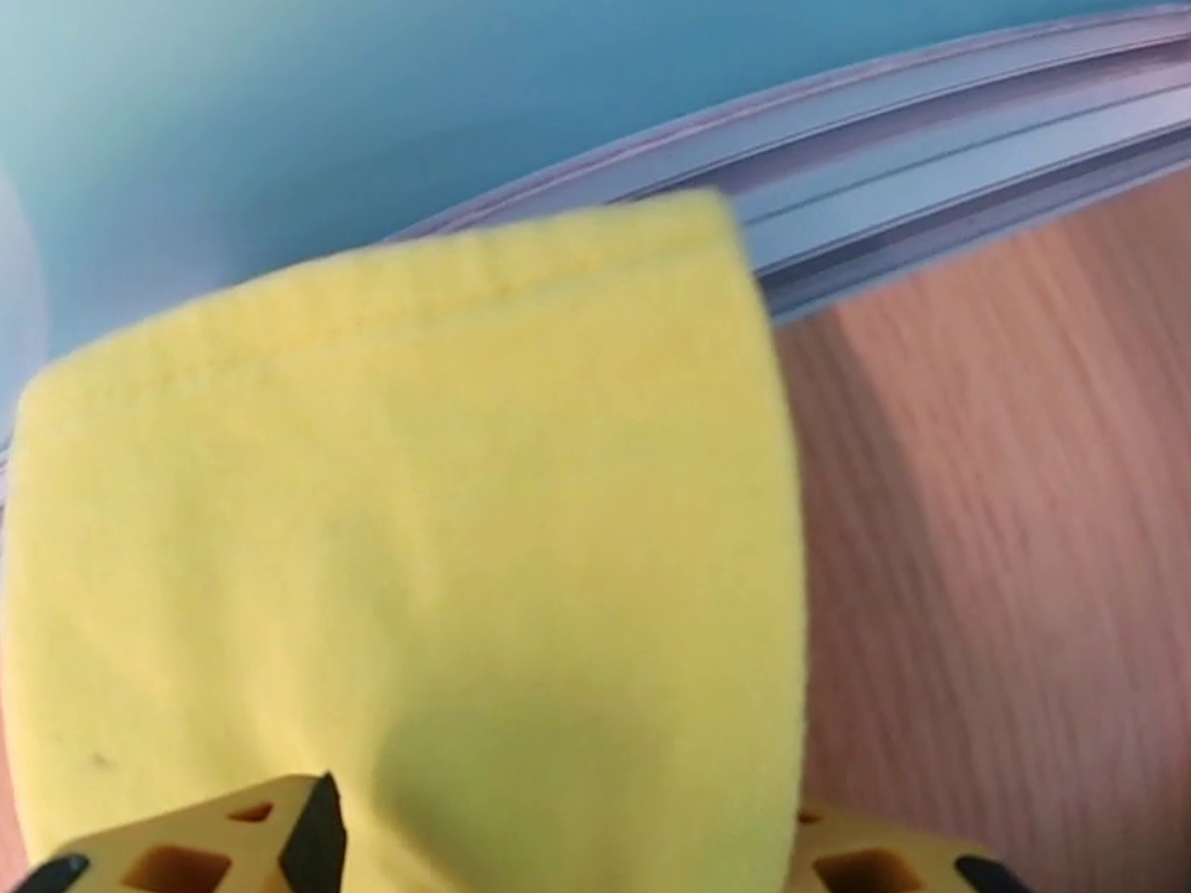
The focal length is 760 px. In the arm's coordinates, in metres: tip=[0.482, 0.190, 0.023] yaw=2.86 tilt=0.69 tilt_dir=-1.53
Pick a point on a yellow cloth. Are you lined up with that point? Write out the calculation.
Yellow cloth: at (422, 520)
Going straight down, the gripper lands at: (548, 819)
Gap right in the picture ≈ -0.018 m
Gap up in the picture ≈ 0.041 m
Picture right, in the arm's axes = (cos(yaw), sin(yaw)) = (cos(2.86), sin(2.86)) = (-0.961, 0.278)
Picture up, in the arm's axes = (-sin(yaw), cos(yaw)) = (-0.278, -0.961)
Move = gap right × picture right + gap up × picture up = -0.018 × (-0.961, 0.278) + 0.041 × (-0.278, -0.961) = (0.006, -0.044) m
Target = tip + move = (0.482, 0.190) + (0.006, -0.044) = (0.488, 0.146) m
Length of the move = √(0.006² + (-0.044)²) = 0.044 m
Lined up (within 0.02 m)? 0.044 ≥ 0.02, so no
